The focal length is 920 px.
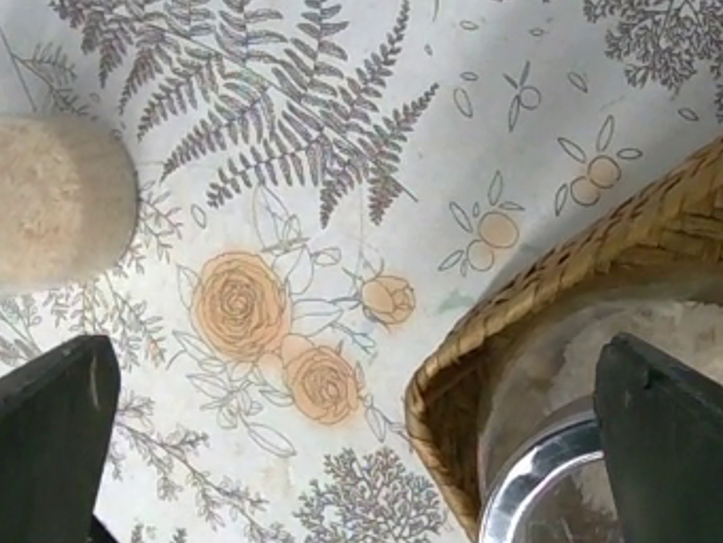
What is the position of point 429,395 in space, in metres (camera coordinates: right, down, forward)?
(0.018, 0.032, 0.240)

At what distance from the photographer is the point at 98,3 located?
33.5 centimetres

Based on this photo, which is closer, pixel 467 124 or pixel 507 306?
pixel 507 306

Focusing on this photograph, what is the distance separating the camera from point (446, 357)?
0.233 meters

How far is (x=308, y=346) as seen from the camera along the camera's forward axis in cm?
31.8

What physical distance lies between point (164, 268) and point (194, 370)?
39 millimetres

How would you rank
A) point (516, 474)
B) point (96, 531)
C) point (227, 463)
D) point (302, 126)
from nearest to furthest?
1. point (516, 474)
2. point (302, 126)
3. point (227, 463)
4. point (96, 531)

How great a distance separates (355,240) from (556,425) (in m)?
0.141

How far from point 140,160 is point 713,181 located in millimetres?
209

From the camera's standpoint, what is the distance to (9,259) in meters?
0.294

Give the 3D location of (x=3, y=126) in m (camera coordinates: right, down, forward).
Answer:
(-0.117, -0.047, 0.297)

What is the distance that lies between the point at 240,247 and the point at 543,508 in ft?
0.564

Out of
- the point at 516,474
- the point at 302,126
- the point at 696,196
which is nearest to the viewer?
the point at 516,474

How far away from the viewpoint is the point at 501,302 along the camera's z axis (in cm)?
23.2

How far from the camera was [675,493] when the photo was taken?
113mm

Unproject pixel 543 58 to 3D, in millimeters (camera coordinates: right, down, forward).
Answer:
(54, -64, 272)

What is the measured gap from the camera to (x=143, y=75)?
1.087 feet

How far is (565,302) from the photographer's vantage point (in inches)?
8.67

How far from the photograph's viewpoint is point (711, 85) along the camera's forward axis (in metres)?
0.254

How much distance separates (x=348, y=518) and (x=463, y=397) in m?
0.097

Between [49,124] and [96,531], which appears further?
[96,531]

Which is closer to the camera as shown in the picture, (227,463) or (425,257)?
(425,257)

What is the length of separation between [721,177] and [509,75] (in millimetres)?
92
